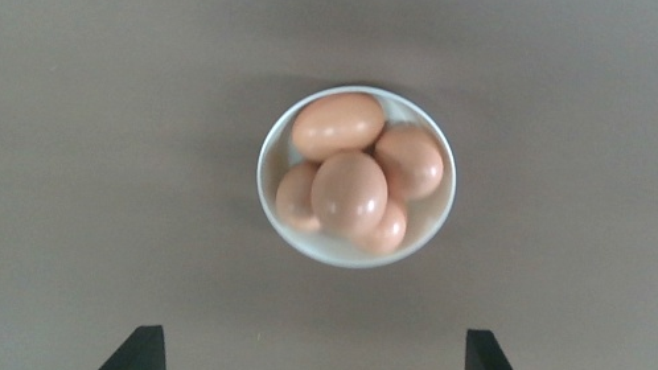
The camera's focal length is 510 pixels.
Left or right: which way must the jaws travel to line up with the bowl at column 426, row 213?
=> right
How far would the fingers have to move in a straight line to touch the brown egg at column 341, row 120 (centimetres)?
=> 15.9
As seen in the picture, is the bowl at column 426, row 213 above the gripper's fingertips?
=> yes
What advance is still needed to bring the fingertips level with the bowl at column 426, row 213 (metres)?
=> 0.161
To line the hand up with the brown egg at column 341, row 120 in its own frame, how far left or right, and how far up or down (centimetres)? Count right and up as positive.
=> [0.4, 6.4]
